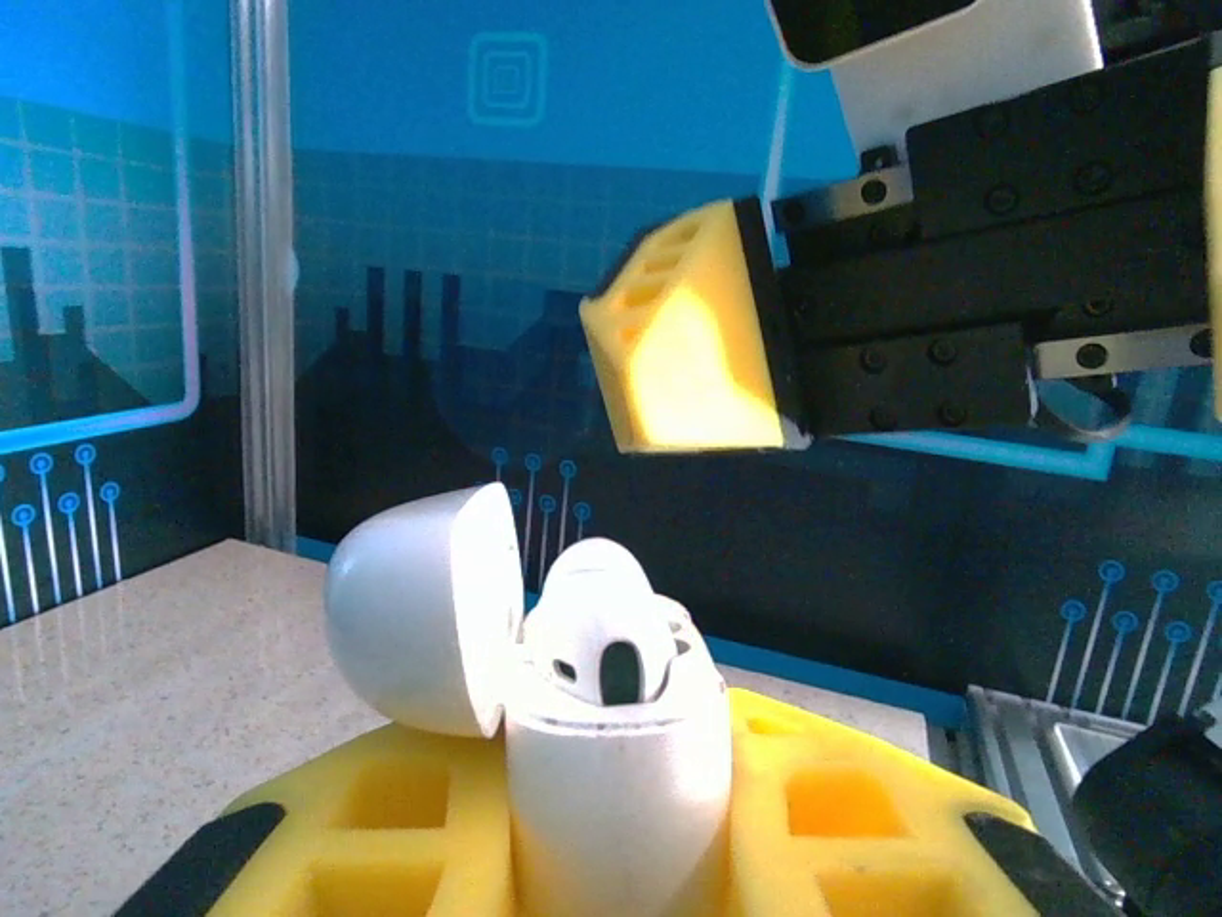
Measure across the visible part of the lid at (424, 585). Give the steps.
Actual size: about 2.0 cm
Endpoints: (424, 499), (424, 728)
Apparent size = 728 - 499 = 229 px
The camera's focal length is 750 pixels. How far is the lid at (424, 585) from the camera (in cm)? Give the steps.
Distance = focal length * actual size / apparent size = 750 * 2.0 / 229 = 6.6 cm
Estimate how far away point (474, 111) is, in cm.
67.2
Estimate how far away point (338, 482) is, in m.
0.81
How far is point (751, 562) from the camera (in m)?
0.68
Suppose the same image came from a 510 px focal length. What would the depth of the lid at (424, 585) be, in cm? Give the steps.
Distance = focal length * actual size / apparent size = 510 * 2.0 / 229 = 4.5 cm
